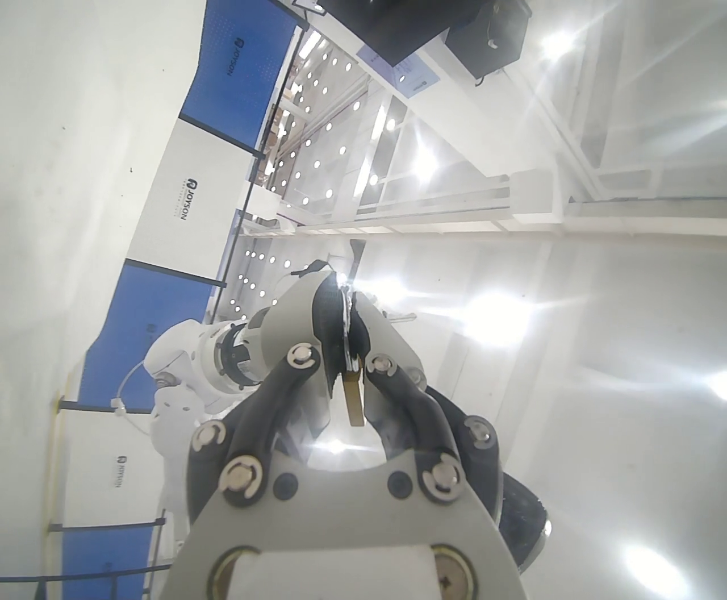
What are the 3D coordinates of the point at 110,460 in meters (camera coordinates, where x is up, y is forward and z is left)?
(-1.796, 2.832, 2.715)

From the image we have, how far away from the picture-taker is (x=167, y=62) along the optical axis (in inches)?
12.55

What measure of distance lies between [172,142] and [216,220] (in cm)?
78.9

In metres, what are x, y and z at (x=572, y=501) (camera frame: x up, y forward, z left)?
(-2.529, 3.141, -2.759)

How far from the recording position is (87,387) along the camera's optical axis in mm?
2634

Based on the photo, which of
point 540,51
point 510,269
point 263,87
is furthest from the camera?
point 510,269

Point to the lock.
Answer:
[356, 401]

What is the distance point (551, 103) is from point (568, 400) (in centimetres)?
416.7

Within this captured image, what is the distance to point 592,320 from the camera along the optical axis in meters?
3.648

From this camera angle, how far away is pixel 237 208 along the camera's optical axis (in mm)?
2878

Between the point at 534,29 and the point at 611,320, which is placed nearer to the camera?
the point at 534,29

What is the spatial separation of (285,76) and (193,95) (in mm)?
968

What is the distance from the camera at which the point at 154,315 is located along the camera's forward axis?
277.6 centimetres

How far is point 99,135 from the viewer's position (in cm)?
21.4

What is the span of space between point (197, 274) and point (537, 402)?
4.845m

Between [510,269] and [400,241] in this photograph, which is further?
[400,241]

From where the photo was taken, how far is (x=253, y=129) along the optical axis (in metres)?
2.763

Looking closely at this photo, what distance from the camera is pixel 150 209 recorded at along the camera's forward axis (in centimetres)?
253.8
